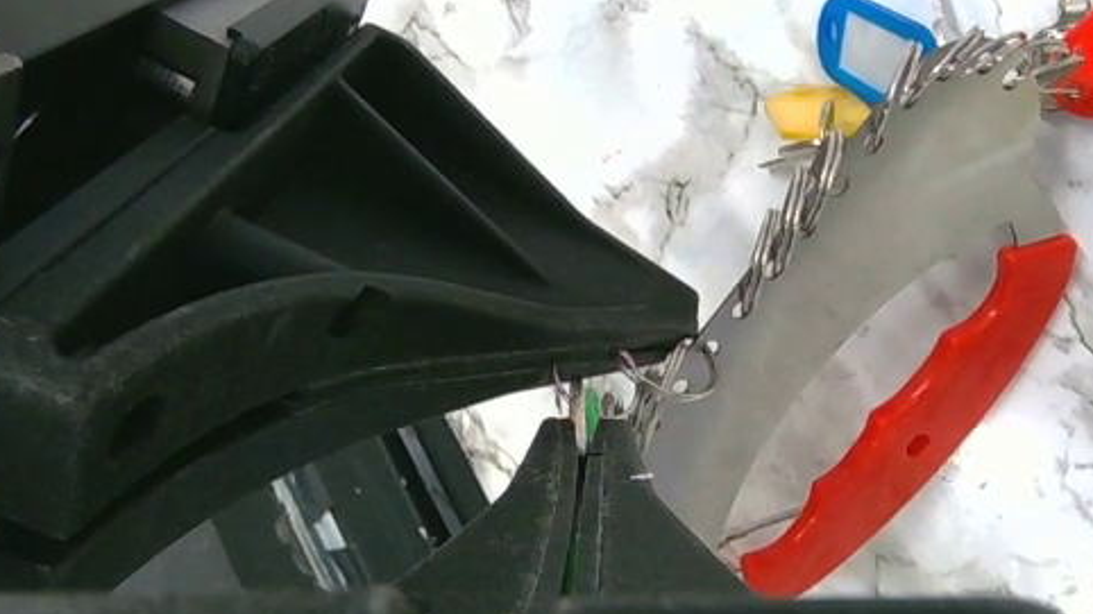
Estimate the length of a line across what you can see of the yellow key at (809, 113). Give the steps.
Physical span ≈ 2.4 cm
Edge pixels: (772, 121), (863, 102)
Apparent span = √((863 − 772)² + (121 − 102)²) = 93 px
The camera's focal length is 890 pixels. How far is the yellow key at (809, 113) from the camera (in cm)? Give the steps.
Depth = focal length × physical span / apparent span = 890 × 2.4 / 93 = 23.0 cm
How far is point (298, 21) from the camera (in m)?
0.121
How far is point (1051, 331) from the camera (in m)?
0.213
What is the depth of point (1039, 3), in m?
0.206
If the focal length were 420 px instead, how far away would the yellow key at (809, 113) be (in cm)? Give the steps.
Depth = focal length × physical span / apparent span = 420 × 2.4 / 93 = 10.8 cm
